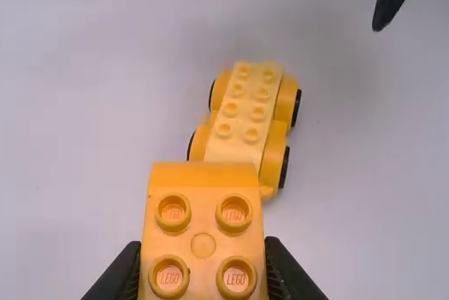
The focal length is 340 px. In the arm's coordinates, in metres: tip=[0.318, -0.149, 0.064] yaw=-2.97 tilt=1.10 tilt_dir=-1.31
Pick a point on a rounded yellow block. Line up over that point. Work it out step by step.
Rounded yellow block: pixel (203, 247)
Where the gripper would land: (203, 259)
Error right in the image: about 0.002 m
Error up in the image: about 0.001 m
Image right, in the arm's axes = (cos(yaw), sin(yaw)) = (cos(-2.97), sin(-2.97)) = (-0.985, -0.171)
Image up, in the arm's axes = (-sin(yaw), cos(yaw)) = (0.171, -0.985)
Move = error right * image right + error up * image up = 0.002 * (-0.985, -0.171) + 0.001 * (0.171, -0.985) = (-0.002, -0.001) m
Target = tip + move = (0.318, -0.149) + (-0.002, -0.001) = (0.316, -0.150) m
Distance to move = sqrt((-0.002)^2 + (-0.001)^2) = 0.002 m
Lined up to begin with (within 0.02 m)? 0.002 < 0.02, so yes
